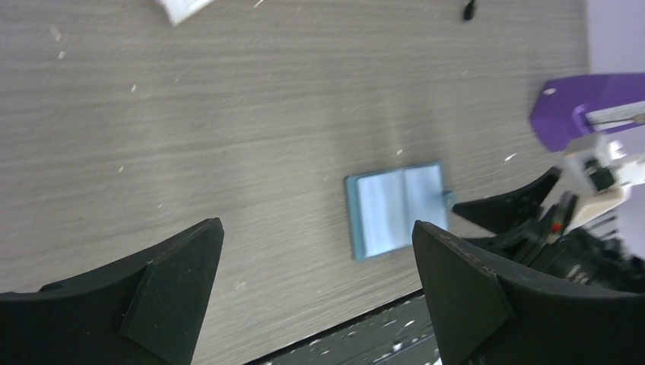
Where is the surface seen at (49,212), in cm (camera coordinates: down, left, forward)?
(2.4, 22.3, 26.5)

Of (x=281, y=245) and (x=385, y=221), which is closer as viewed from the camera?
(x=281, y=245)

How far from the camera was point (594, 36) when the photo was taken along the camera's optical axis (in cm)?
66.2

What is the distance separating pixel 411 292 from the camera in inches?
17.52

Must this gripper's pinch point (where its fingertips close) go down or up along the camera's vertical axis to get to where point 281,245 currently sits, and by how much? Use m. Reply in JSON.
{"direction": "down", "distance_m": 0.050}

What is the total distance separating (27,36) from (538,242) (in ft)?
1.43

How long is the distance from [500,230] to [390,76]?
0.760 ft

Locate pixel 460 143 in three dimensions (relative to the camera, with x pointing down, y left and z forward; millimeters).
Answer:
(-59, -204, 484)

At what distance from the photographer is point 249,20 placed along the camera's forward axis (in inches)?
13.31

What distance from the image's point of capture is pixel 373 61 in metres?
0.41

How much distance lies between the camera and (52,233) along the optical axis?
0.27m

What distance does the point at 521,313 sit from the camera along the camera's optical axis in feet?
0.23

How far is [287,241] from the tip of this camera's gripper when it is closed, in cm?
21.8

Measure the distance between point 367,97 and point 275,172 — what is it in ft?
0.50

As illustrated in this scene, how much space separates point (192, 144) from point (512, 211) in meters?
0.35

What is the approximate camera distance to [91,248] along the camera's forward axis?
278 mm

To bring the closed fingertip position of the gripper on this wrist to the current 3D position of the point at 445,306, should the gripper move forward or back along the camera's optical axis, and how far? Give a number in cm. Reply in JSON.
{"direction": "back", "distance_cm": 3.9}

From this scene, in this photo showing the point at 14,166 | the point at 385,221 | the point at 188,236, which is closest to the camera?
the point at 188,236

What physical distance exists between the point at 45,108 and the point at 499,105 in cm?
57.5

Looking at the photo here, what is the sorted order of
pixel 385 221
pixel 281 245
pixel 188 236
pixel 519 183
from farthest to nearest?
pixel 519 183 > pixel 385 221 > pixel 281 245 > pixel 188 236

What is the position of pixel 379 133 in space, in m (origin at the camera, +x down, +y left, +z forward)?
(-0.063, -0.073, 0.416)

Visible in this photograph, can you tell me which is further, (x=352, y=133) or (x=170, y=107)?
(x=352, y=133)

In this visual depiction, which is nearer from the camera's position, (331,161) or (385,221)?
(331,161)

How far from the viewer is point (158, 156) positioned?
30.1cm

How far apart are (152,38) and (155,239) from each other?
0.605ft

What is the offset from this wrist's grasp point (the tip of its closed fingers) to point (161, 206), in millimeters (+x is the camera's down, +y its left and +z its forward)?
(3, 146, 154)

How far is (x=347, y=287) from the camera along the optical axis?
0.40 m
